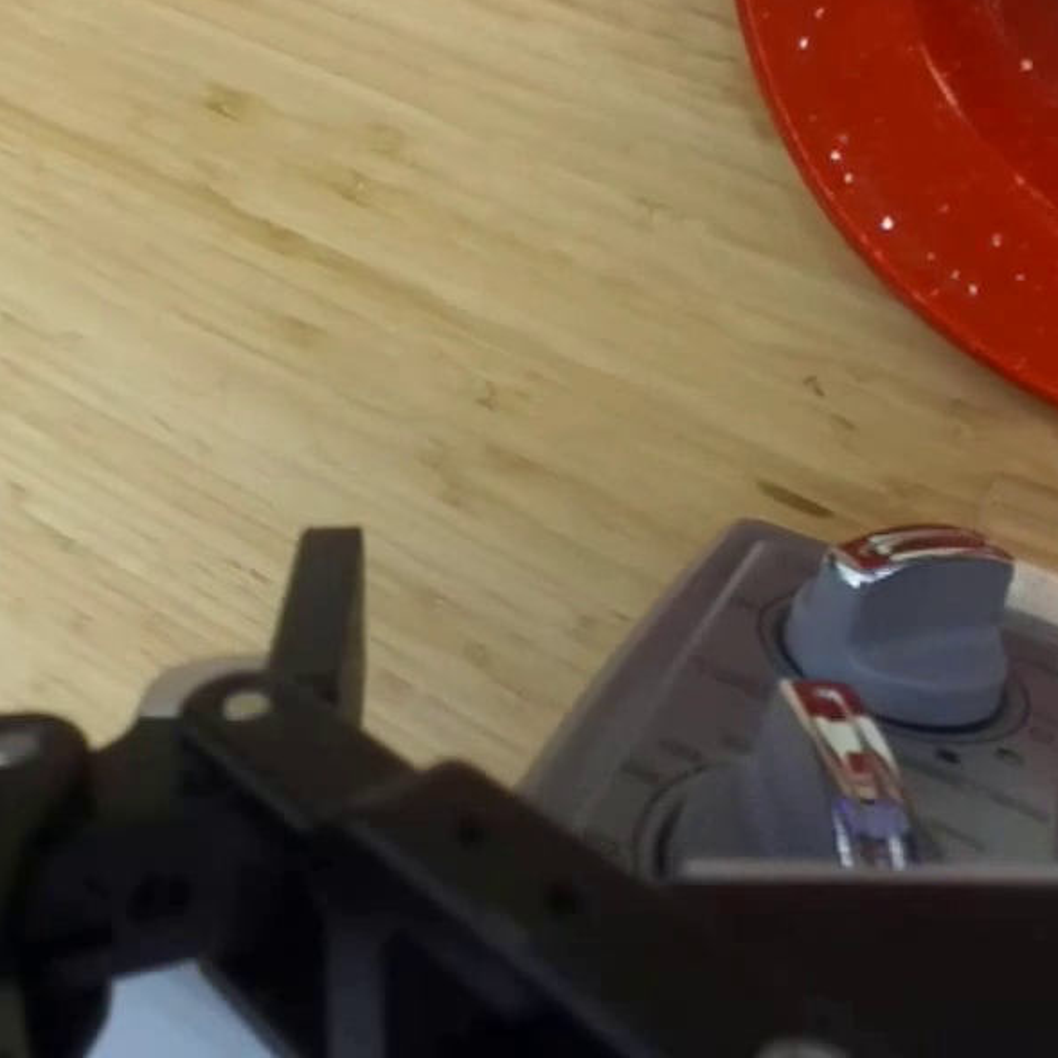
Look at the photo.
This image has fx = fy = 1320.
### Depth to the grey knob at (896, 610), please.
I'd say 20.3 centimeters.

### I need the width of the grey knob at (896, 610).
About 3.4 centimeters.

